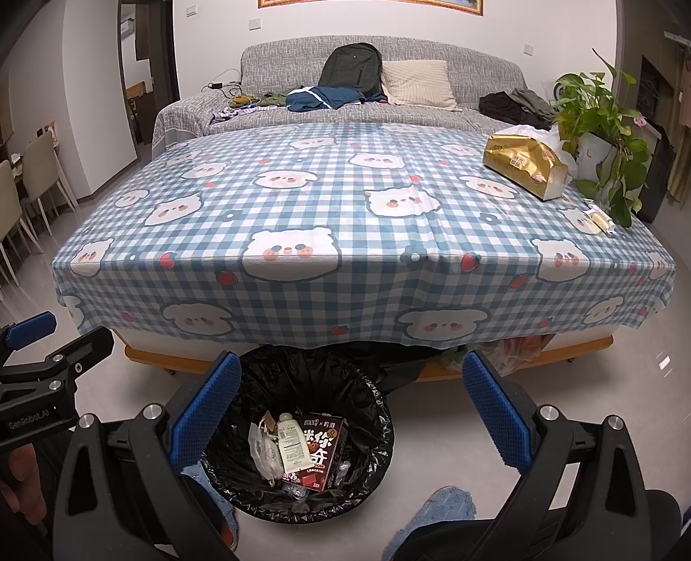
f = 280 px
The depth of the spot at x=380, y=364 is 46.2 cm.
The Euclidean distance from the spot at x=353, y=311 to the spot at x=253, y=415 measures 29.4 cm.
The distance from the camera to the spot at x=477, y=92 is 133.2 cm.
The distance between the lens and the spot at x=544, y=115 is 111.2 cm.
